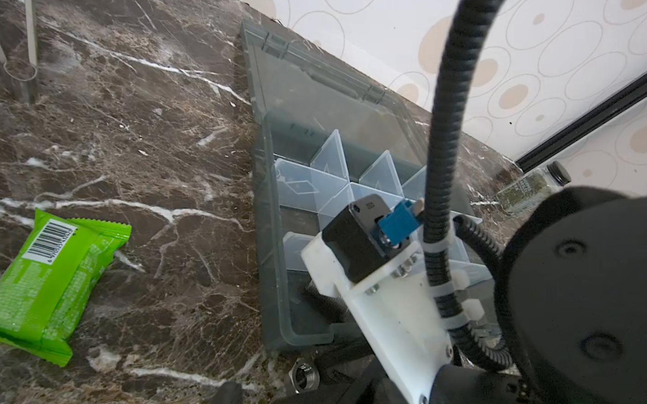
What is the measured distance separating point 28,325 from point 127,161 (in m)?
0.131

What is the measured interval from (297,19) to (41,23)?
0.375 m

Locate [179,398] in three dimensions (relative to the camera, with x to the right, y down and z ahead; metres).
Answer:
(-0.089, 0.114, 0.177)

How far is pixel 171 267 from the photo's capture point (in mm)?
216

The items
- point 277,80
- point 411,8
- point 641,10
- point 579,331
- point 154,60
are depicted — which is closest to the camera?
point 579,331

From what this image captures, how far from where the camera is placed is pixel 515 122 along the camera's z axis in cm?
78.0

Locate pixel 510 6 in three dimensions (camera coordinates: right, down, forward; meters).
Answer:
(0.324, -0.316, 0.580)

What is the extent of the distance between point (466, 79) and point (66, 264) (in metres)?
0.207

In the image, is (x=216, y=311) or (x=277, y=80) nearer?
(x=216, y=311)

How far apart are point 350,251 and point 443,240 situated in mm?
48

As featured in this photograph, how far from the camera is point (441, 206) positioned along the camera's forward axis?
0.327 feet

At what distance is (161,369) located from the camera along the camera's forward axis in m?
0.180

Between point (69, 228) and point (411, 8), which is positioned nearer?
point (69, 228)

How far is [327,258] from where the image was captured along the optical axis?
0.497ft

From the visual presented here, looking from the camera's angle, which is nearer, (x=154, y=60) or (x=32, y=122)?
(x=32, y=122)

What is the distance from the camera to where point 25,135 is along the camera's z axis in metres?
0.207

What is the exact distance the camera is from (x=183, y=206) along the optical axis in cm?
24.5

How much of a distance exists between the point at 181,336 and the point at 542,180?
2.020ft

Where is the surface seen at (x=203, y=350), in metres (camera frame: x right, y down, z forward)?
(-0.082, 0.095, 0.199)

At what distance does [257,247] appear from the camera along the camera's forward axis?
25.7 cm

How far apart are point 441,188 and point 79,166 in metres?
0.246

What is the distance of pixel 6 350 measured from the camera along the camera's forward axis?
0.147m

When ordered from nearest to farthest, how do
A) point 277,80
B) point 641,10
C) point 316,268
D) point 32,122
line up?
point 316,268 < point 32,122 < point 277,80 < point 641,10
